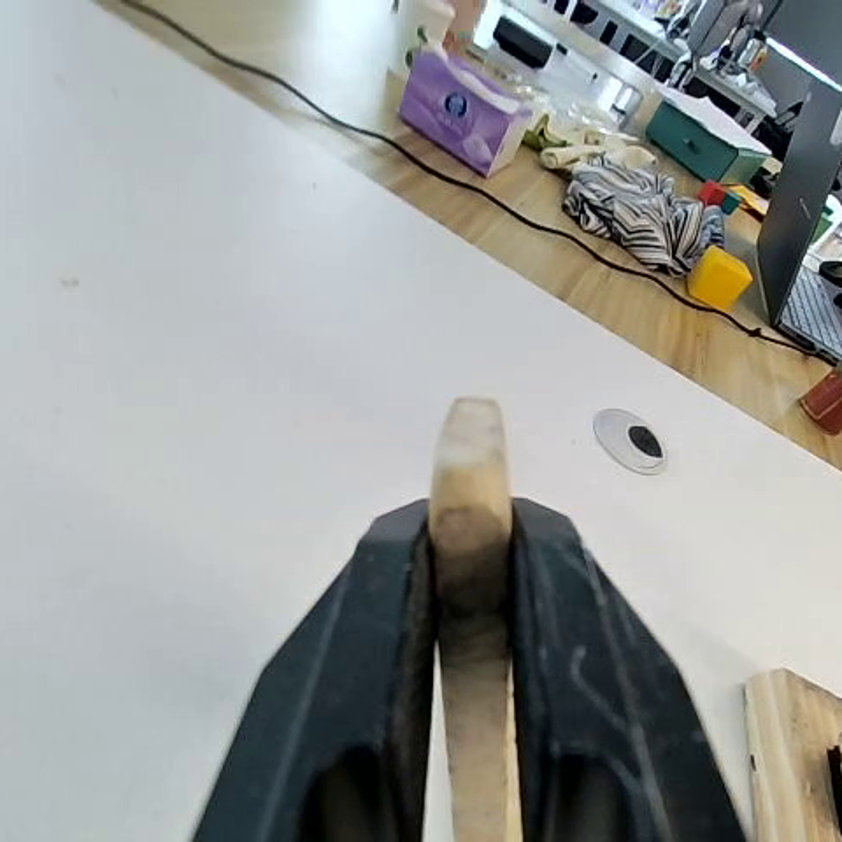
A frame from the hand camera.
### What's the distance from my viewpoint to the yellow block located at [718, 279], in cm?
63.1 centimetres

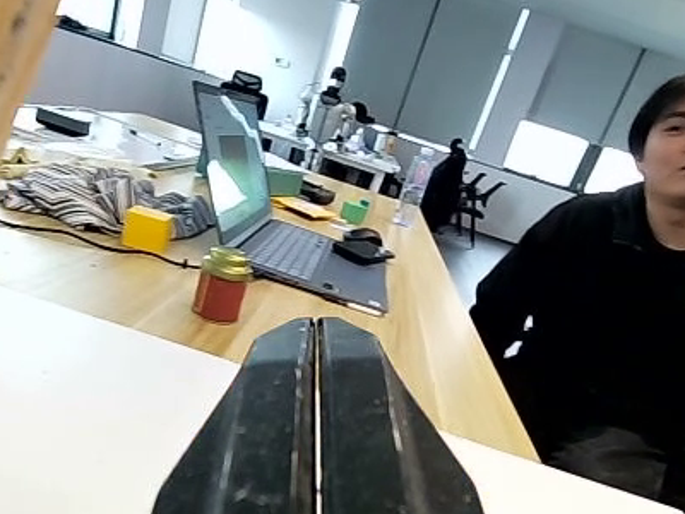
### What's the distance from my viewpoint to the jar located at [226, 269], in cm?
53.8 centimetres

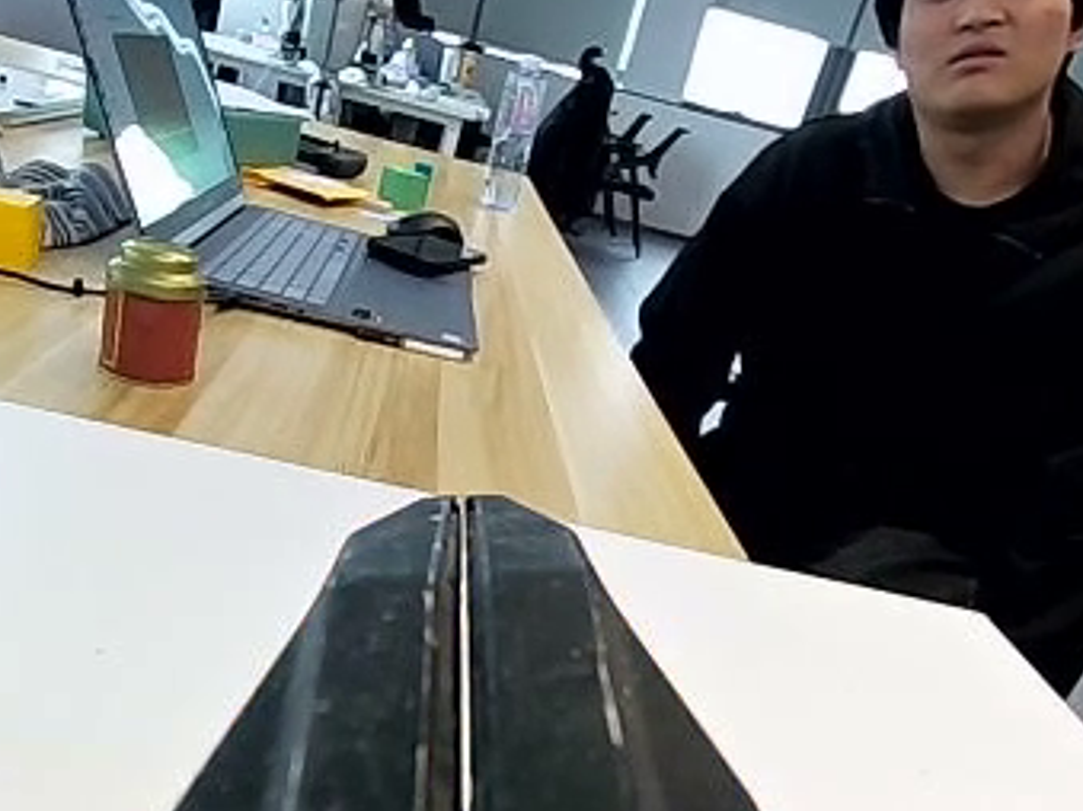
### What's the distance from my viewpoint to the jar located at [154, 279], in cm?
52.4 centimetres

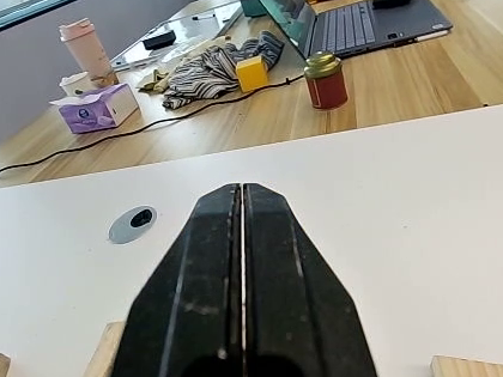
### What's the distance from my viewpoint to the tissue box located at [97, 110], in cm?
72.7 centimetres

